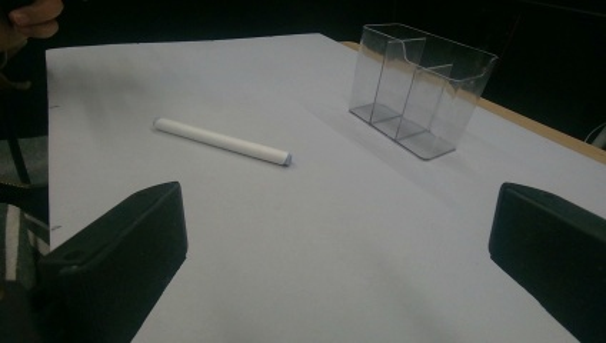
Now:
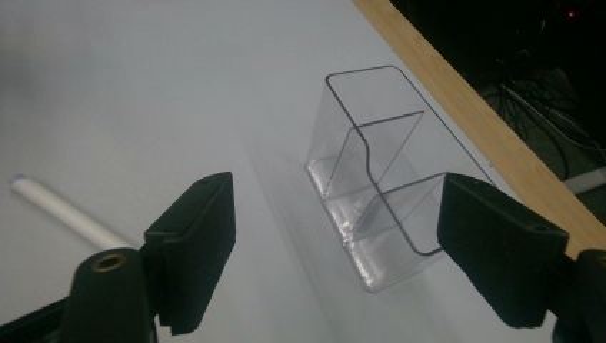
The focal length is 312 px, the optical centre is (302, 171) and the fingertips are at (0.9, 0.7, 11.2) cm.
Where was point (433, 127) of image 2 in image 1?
[436, 44]
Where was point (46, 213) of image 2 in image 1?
[182, 138]
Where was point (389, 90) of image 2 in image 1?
[401, 32]
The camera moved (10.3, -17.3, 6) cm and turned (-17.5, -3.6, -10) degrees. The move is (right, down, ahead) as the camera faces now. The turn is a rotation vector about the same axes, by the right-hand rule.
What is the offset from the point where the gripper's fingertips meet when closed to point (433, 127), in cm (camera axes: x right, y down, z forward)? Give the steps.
Same point in image 1: (436, 44)
Lens distortion: small
With the camera's turn undone = (436, 44) rotated by (17.5, 3.6, 10) degrees = (523, -59)
Shift in y = -59 - 127 = -186 px
Pixels from centre = -59 - 171 = -230 px
Depth = (focal length * move down - pixels from centre * move ahead) / shift = (312 * (-17.3) - (-230) * 6) / (-186) = (-5397.6 - (-1380)) / (-186) = -4017.6 / (-186) = 21.6 cm
Right of the camera = (x - centre x) * depth / focal length = (433 - 302) * 21.6 / 312 = 9.1 cm
Down from the camera = (y - centre y) * depth / focal length = (127 - 171) * 21.6 / 312 = -3.0 cm
Offset = (right, down, depth) - fingertips = (9.1, -3.0, 21.6) - (0.9, 0.7, 11.2) = (8.2, -3.7, 10.4) cm
Between the fingers? no
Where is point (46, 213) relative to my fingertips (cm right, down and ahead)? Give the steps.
Same point in image 1: (182, 138)
Lens distortion: small
With the camera's turn undone = (182, 138) rotated by (17.5, 3.6, 10) degrees = (211, 16)
Shift in y = 16 - 213 = -197 px
Pixels from centre = 16 - 171 = -155 px
Depth = (focal length * move down - pixels from centre * move ahead) / shift = (312 * (-17.3) - (-155) * 6) / (-197) = (-5397.6 - (-930)) / (-197) = -4467.6 / (-197) = 22.7 cm
Right of the camera ≈ -18.9 cm
Down from the camera ≈ 3.1 cm
Offset = (right, down, depth) - fingertips = (-18.9, 3.1, 22.7) - (0.9, 0.7, 11.2) = (-19.8, 2.4, 11.5) cm
Between the fingers? no
